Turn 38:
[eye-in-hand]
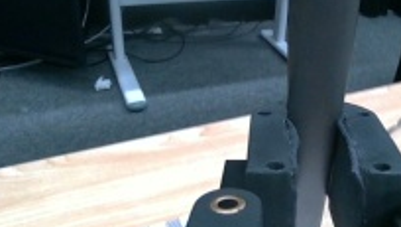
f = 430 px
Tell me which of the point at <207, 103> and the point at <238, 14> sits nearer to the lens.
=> point at <207, 103>
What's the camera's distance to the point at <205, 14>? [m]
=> 2.17
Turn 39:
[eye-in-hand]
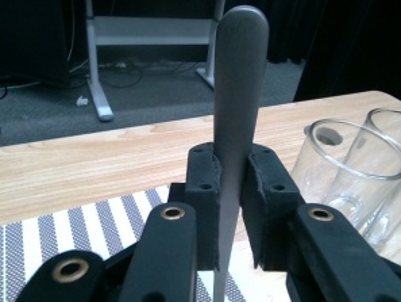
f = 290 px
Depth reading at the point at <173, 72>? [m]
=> 1.97
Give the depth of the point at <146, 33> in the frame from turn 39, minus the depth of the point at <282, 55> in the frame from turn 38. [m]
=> -0.27
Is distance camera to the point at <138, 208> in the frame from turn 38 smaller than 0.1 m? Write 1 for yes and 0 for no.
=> 0
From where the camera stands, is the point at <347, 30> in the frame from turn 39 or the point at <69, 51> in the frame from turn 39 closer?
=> point at <347, 30> in the frame from turn 39
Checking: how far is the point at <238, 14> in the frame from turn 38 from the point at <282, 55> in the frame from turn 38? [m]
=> 0.42
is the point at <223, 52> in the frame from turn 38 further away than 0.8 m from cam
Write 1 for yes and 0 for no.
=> 1
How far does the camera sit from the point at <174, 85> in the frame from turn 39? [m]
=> 1.82
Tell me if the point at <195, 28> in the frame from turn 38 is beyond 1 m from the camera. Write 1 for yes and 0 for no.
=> 1
